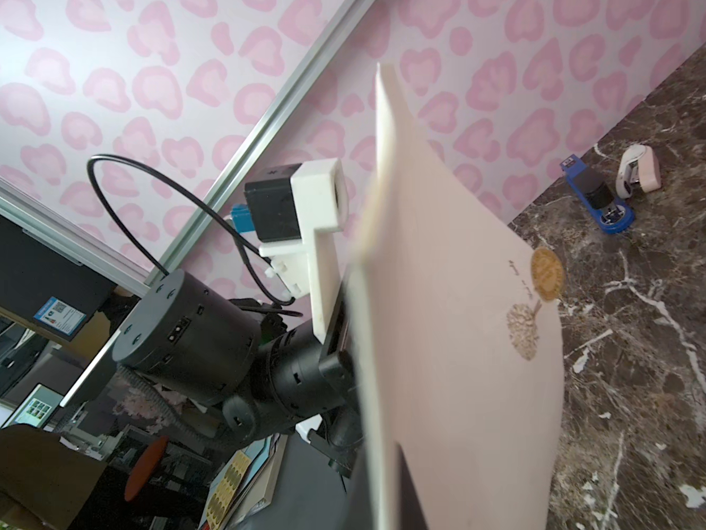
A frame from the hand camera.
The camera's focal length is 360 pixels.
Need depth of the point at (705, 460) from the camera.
25.3 centimetres

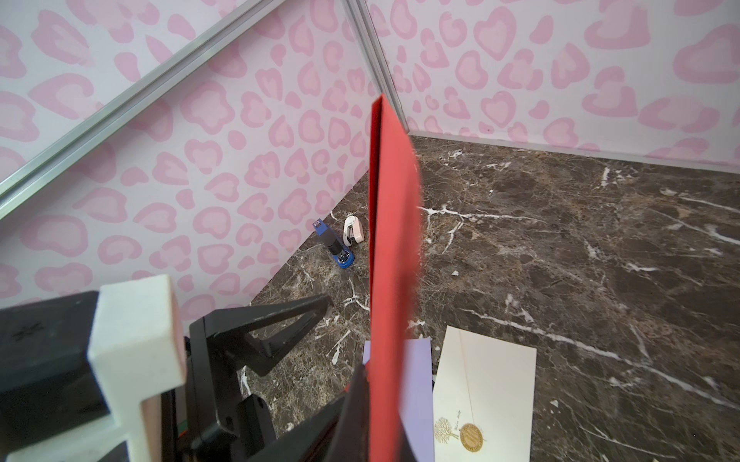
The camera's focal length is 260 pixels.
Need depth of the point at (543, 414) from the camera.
28.4 centimetres

